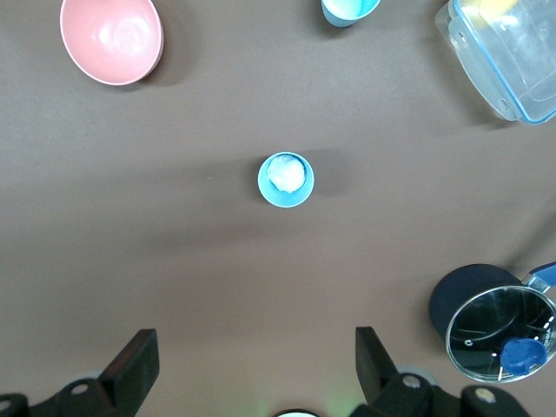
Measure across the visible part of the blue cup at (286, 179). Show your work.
Actual size ≈ 8.5 cm
Endpoints: (258, 179), (314, 179)
Size in the image = 314 - 258 = 56 px
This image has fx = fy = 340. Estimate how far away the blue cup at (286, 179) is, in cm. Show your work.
Distance = focal length × actual size / size in the image = 340 × 8.5 / 56 = 51.6 cm
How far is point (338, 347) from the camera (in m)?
0.614
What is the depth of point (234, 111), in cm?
51.3
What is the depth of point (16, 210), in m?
0.572
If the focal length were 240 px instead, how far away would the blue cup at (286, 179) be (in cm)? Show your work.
Distance = focal length × actual size / size in the image = 240 × 8.5 / 56 = 36.4 cm
